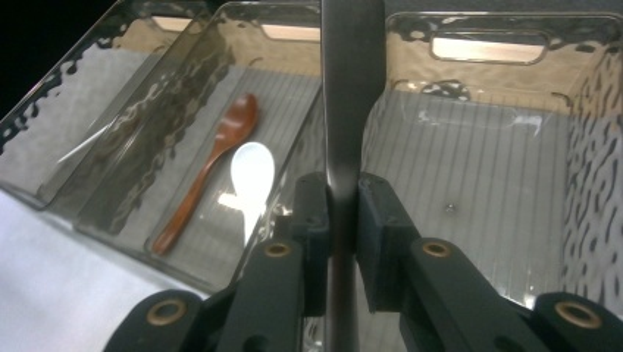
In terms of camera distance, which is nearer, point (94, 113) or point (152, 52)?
point (94, 113)

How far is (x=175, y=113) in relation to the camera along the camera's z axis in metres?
0.336

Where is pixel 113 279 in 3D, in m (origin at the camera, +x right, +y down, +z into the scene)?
(-0.189, 0.099, 0.303)

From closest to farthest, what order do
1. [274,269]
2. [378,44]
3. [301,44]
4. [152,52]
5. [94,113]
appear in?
[274,269] → [378,44] → [301,44] → [94,113] → [152,52]

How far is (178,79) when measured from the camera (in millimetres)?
333

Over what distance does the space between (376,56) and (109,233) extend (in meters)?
0.329

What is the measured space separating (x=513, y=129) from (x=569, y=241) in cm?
10.0

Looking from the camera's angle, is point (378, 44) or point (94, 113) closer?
point (378, 44)

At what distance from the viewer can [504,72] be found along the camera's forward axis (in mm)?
271

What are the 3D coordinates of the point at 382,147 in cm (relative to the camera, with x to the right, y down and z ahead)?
(6.5, -2.6, 29.0)

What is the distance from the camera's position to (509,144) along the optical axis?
263 mm

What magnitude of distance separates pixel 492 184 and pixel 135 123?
12.71 inches

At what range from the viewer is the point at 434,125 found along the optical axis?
11.34 inches

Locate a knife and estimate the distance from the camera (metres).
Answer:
(350, 94), 0.083 metres

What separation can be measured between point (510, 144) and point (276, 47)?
25.8cm

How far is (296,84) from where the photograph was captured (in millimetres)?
356

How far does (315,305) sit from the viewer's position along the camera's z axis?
73mm

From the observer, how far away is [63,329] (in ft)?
0.960
